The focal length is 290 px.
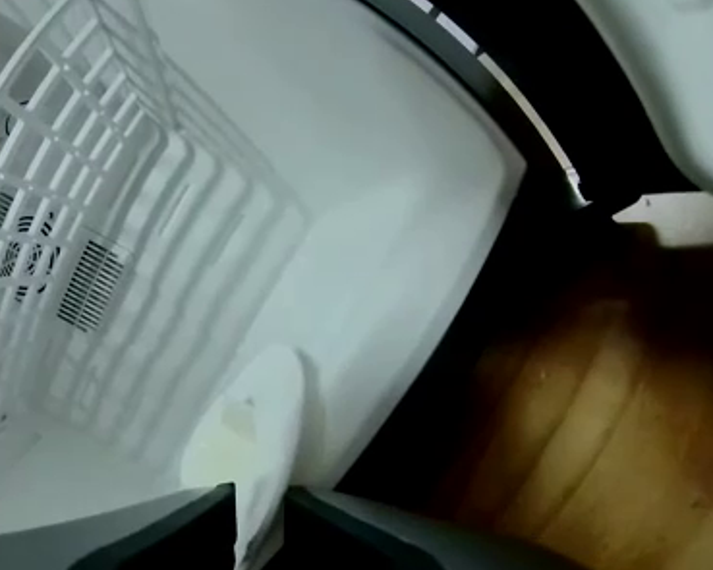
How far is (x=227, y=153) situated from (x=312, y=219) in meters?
0.099

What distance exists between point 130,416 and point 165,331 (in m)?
0.107

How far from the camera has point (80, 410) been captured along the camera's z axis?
0.649ft

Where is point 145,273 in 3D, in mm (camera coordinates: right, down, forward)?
(-196, -19, 231)

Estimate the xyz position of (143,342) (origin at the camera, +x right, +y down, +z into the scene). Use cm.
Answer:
(-20.5, 5.2, 23.0)

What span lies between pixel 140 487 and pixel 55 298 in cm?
23.7

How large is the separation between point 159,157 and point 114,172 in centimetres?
4.5

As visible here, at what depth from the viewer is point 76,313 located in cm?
20.0

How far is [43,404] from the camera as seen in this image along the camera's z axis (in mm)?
177

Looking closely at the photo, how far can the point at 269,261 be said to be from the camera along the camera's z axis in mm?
277

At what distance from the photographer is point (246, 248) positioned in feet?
0.881

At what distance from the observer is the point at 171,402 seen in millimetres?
241

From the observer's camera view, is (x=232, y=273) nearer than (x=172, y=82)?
No

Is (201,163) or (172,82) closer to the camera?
(172,82)

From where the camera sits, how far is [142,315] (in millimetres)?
230

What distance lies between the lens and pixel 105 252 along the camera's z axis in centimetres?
21.3
